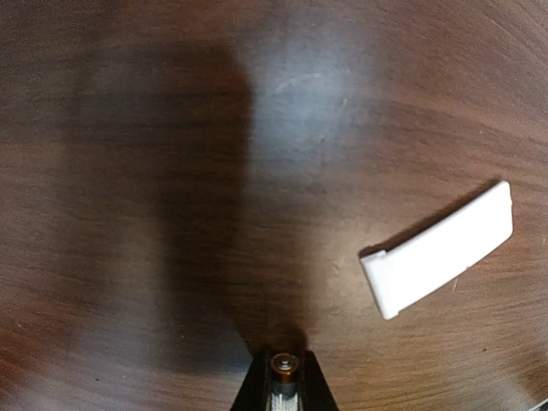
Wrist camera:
How far away from the viewer does pixel (370, 221) sit? Use cm. Roughly is fine.

~8 cm.

How far back from the lens is pixel (106, 261)? Use cm. Roughly is fine.

~8 cm.

Pixel (105, 392) is how far from the camera? Use cm. Roughly is fine.

~9 cm.

Which is closest to the camera between pixel (229, 394) and pixel (38, 296)?

Pixel (38, 296).

please estimate depth for pixel (92, 320)
Use cm. Roughly is fine.

~8 cm.

